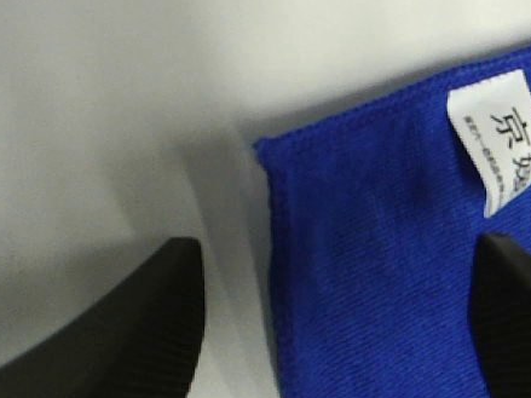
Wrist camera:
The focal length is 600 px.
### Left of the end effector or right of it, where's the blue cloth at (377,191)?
The blue cloth at (377,191)? right.

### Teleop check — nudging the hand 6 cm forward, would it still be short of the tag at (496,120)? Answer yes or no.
no

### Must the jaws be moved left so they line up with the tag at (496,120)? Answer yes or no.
no

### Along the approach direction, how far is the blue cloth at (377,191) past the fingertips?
About 2.6 cm along the axis.

